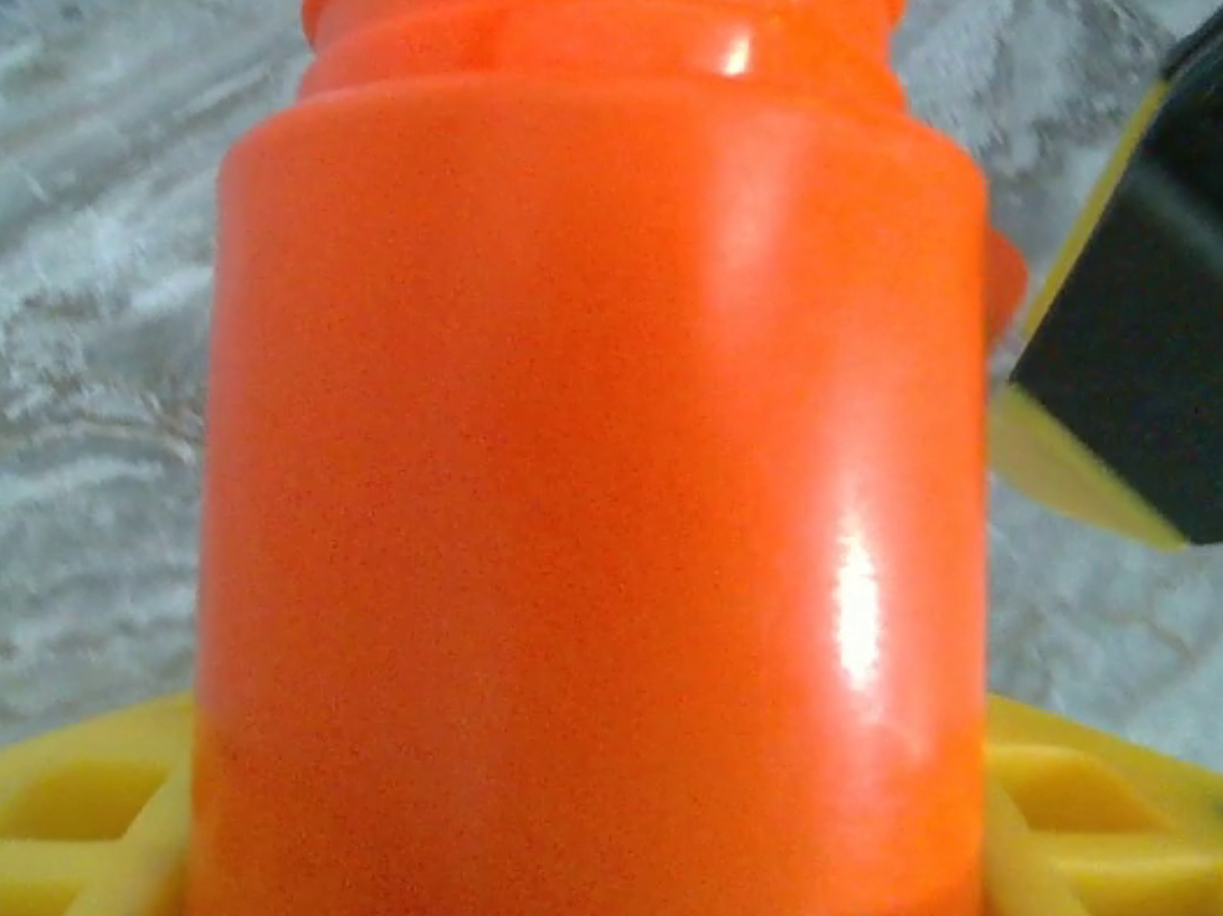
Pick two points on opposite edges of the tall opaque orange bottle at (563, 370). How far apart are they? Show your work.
Real span ≈ 5.0 cm
Opposite edges: (212, 370), (980, 370)
Span in pixels = 980 - 212 = 768 px
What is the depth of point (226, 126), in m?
0.384
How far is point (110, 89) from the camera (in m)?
0.405
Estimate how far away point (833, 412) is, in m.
0.051
